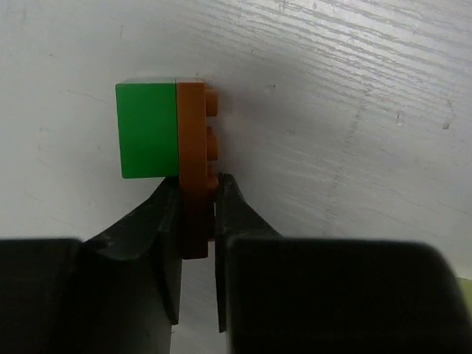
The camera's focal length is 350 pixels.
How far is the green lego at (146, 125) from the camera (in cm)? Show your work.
Physical size ≈ 3.3 cm
Endpoints: (145, 80), (149, 176)
Size in pixels = √((149 − 145)² + (176 − 80)²) = 96 px
Distance from the camera = focal length × physical size / size in pixels = 350 × 3.3 / 96 = 12.0 cm
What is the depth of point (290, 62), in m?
0.136
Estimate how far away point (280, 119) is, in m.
0.142
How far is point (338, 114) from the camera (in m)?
0.138
